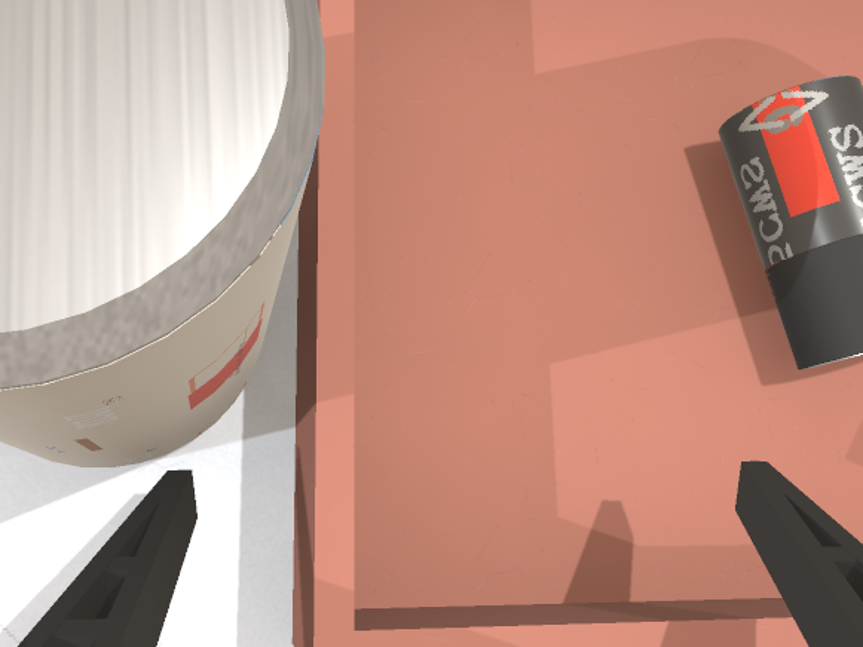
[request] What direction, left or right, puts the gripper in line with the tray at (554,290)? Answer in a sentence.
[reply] That's right.
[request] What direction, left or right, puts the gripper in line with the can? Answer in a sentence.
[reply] That's left.
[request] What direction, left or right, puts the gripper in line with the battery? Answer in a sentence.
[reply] That's right.
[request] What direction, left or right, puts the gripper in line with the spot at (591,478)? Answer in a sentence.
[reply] That's right.
